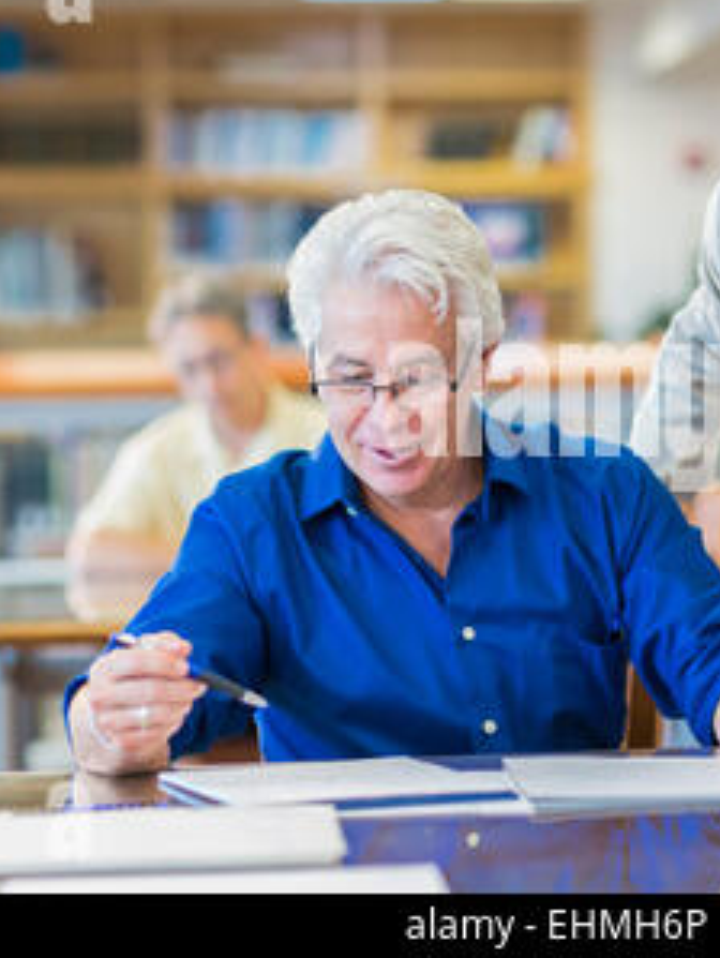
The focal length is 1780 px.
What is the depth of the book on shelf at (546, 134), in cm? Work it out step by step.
Opposite edges: (512, 140), (574, 140)
Physical size ≈ 27.4 cm
Size in pixels = 574 − 512 = 62 px
Depth = focal length × physical size / size in pixels = 1780 × 27.4 / 62 = 786.6 cm
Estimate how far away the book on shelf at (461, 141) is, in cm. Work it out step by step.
Opposite edges: (425, 138), (508, 138)
Physical size ≈ 36.6 cm
Size in pixels = 508 − 425 = 83 px
Depth = focal length × physical size / size in pixels = 1780 × 36.6 / 83 = 784.9 cm
